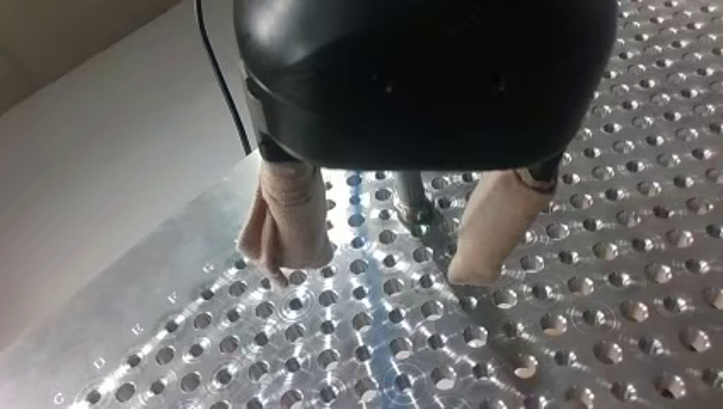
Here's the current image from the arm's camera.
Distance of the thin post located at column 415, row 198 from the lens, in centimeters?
23.1cm
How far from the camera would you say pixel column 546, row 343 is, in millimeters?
186mm
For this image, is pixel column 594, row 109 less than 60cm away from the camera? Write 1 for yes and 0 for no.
1
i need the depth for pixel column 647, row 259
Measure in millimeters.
199mm
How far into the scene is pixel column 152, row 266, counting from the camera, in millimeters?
256mm
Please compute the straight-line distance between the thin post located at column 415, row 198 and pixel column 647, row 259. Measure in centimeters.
9.5cm
